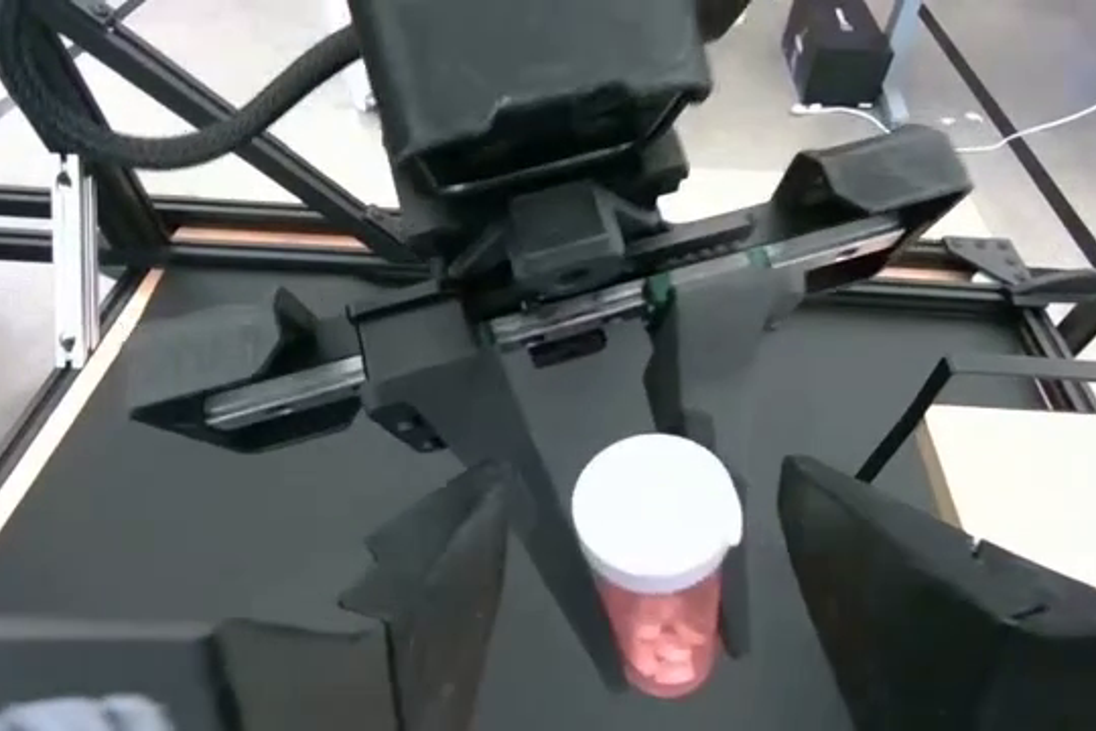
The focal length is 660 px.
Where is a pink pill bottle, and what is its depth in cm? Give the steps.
Pixel: (654, 498)
Edges: (600, 586), (741, 536)
Span in the image = √((741 - 600)² + (586 - 536)²) = 150 px
Actual span ≈ 2.4 cm
Depth = focal length · actual span / span in the image = 660 · 2.4 / 150 = 10.6 cm
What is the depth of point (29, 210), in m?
0.57
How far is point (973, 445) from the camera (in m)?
0.28
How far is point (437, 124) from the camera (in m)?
0.09
